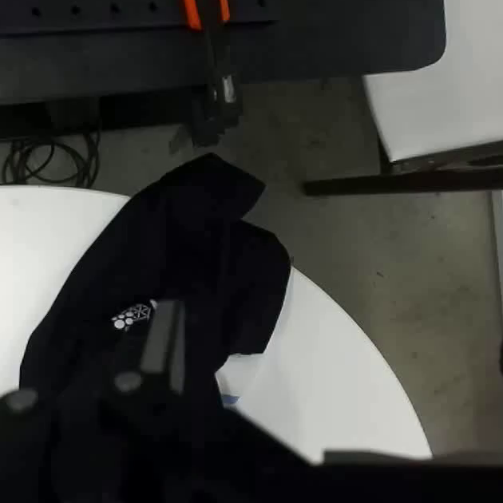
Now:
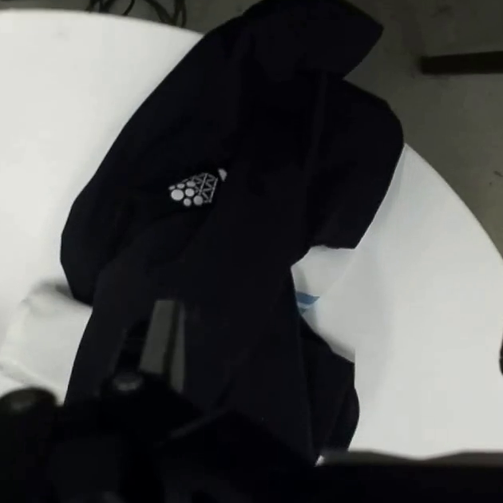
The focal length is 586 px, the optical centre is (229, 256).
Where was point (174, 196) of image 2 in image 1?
[117, 325]
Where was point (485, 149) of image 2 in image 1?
[365, 254]
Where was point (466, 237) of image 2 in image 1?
[348, 335]
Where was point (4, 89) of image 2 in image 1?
out of view
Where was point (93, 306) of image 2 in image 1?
hidden
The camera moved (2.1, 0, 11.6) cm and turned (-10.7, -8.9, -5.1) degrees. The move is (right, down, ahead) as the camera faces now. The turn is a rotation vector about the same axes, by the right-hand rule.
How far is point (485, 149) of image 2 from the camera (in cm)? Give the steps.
Same point in image 1: (365, 254)
Lens distortion: small
With the camera's turn undone = (365, 254) rotated by (10.7, 8.9, 5.1) degrees = (473, 158)
Disparity in x = 473 − 485 = -12 px
Pixels from centre = 473 − 229 = 244 px
Depth = (focal length × move right − pixels from centre × move ahead) ÷ disparity = (586 × 2.1 − 244 × 11.6) ÷ (-12) = (1230.6 − 2830.4) ÷ (-12) = -1599.8 ÷ (-12) = 133.3 cm
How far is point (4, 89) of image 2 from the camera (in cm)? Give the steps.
Same point in image 1: out of view, so can't triangulate
Depth ≈ 44.4 cm
